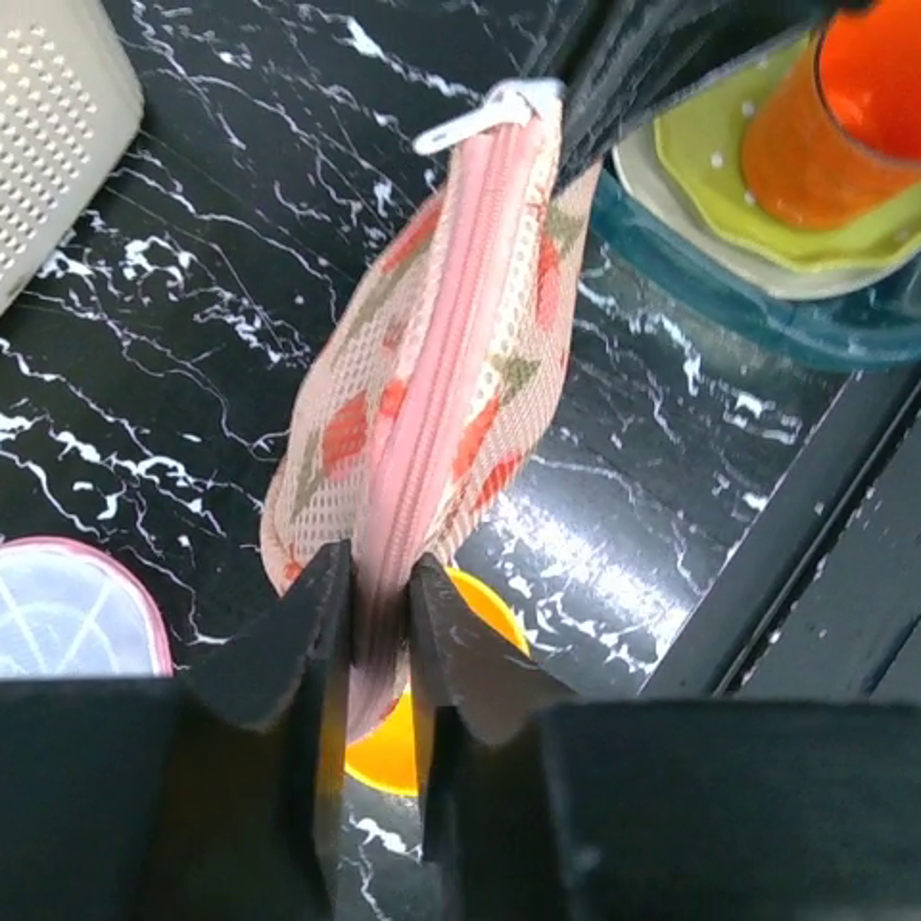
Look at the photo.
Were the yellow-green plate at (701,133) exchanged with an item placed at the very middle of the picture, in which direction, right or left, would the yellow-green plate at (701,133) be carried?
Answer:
left
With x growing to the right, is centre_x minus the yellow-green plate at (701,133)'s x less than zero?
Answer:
yes
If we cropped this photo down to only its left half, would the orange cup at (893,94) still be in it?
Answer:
no
